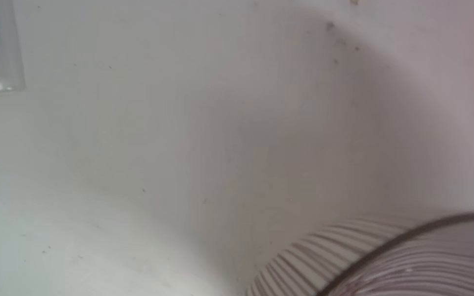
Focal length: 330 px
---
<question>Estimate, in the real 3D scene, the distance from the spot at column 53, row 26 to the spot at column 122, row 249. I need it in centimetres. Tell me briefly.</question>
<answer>Around 9.2 cm.</answer>
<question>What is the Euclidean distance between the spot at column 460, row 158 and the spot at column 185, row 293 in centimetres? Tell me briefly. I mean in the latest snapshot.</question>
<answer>approx 13.6 cm</answer>
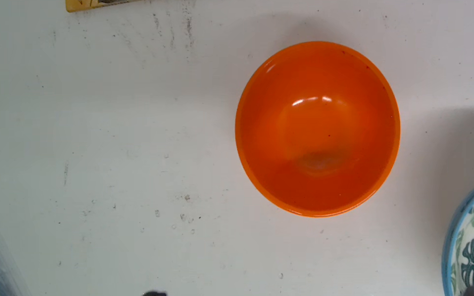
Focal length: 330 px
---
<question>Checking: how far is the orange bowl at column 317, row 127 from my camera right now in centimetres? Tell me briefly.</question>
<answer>26.0 cm or so.</answer>
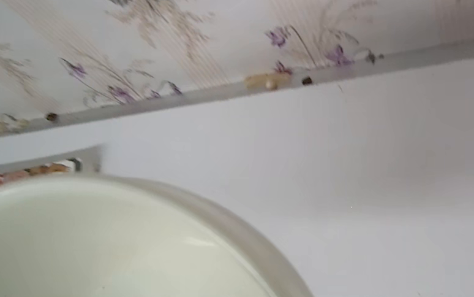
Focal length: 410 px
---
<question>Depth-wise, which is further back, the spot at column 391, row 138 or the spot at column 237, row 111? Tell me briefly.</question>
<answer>Farther: the spot at column 237, row 111</answer>
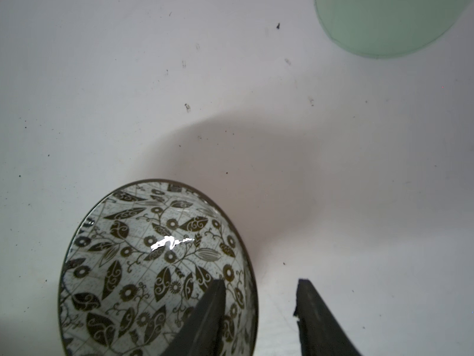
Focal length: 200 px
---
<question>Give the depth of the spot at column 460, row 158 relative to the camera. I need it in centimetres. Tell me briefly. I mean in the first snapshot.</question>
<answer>Its depth is about 15.4 cm.</answer>
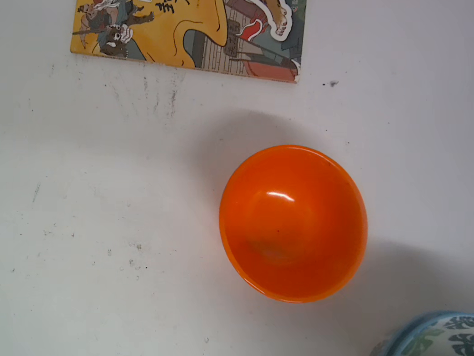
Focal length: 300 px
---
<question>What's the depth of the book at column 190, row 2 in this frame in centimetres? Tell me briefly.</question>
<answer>Looks like 32.0 cm.</answer>
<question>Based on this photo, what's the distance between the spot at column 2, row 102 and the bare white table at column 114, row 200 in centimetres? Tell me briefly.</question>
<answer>Around 14.5 cm.</answer>
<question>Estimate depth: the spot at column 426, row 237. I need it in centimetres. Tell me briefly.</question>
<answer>I'd estimate 32.9 cm.</answer>
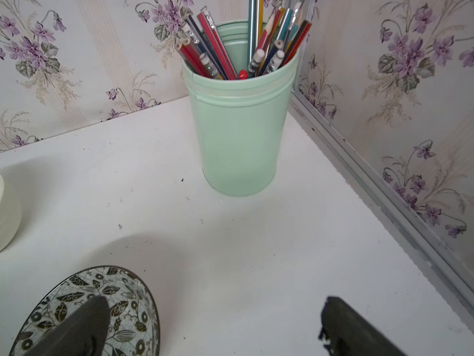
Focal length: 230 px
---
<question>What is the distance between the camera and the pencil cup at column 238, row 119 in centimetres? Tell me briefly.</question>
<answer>That's 20.2 cm.</answer>
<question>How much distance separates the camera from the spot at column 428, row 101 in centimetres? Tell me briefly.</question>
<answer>Looks like 29.6 cm.</answer>
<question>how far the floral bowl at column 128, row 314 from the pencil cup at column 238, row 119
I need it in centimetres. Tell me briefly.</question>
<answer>Close to 20.3 cm.</answer>
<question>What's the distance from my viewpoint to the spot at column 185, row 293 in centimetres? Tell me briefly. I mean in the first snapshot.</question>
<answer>I'd say 14.4 cm.</answer>
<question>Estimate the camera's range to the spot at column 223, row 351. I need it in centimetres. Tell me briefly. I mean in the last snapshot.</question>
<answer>The spot at column 223, row 351 sits about 20.5 cm away.</answer>
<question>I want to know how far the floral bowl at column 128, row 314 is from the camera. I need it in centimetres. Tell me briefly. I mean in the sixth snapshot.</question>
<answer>Estimated at 20.7 cm.</answer>
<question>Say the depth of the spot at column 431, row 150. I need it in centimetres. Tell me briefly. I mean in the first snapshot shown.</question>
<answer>Around 15.3 cm.</answer>
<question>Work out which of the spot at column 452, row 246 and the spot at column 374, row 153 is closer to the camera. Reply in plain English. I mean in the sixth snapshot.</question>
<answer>The spot at column 452, row 246, by the look of it.</answer>
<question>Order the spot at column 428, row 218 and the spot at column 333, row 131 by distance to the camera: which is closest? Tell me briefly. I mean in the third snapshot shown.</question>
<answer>The spot at column 428, row 218 is in front.</answer>
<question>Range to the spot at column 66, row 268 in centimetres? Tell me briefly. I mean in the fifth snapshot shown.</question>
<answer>It's roughly 24.5 cm from the lens.</answer>
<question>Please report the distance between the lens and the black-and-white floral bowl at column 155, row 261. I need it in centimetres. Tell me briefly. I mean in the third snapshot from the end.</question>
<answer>Roughly 16.2 cm from the viewpoint.</answer>
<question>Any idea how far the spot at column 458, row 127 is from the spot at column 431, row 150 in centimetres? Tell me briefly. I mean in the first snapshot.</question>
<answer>Estimated: 1.5 cm.</answer>
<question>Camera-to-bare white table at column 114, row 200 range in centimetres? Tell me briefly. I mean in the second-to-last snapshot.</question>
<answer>I'd estimate 26.8 cm.</answer>
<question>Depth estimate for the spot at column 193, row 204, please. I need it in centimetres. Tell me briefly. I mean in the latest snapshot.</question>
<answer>Somewhere near 29.1 cm.</answer>
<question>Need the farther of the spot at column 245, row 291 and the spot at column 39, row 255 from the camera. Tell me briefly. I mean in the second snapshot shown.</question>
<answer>The spot at column 39, row 255.</answer>
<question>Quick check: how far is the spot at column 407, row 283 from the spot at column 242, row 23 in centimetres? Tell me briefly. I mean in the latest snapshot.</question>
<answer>It's about 29.8 cm.</answer>
